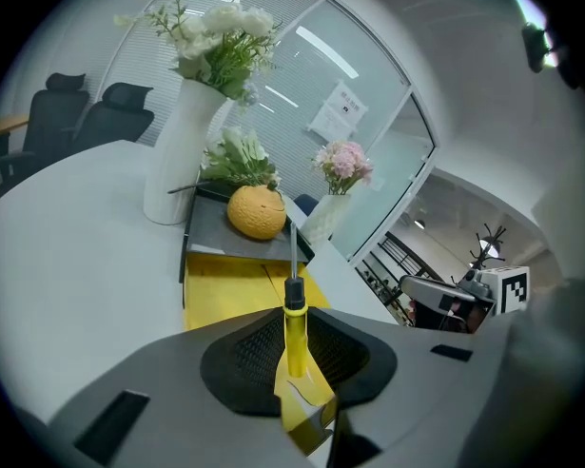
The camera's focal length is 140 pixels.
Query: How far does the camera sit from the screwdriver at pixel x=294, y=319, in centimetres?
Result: 9.9 centimetres
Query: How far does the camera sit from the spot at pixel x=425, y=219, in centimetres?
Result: 353.9 centimetres
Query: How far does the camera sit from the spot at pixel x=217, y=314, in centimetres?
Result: 15.1 centimetres
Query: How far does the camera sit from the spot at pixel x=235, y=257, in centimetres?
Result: 17.6 centimetres
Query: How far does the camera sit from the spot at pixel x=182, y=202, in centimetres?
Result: 21.5 centimetres
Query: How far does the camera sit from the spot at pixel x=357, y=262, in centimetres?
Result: 191.8 centimetres
